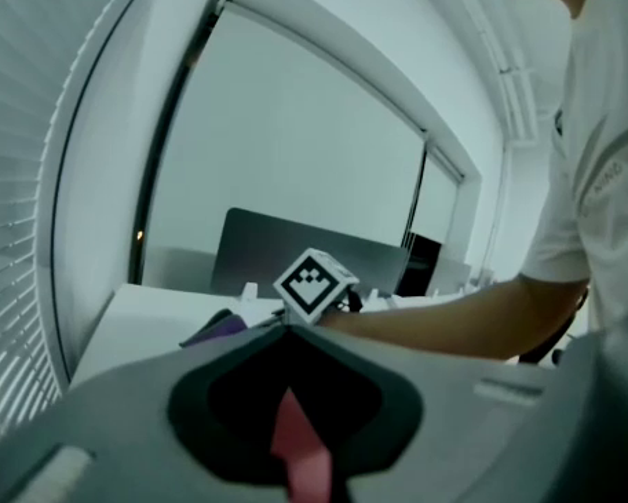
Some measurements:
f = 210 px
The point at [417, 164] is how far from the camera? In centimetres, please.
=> around 123.0 centimetres
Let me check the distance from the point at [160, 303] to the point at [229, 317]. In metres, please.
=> around 0.243 metres
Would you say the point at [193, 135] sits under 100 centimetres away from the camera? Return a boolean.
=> true
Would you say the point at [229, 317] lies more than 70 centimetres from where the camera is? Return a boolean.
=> false
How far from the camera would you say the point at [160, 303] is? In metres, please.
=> around 0.398 metres
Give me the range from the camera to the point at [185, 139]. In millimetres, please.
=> around 504 millimetres
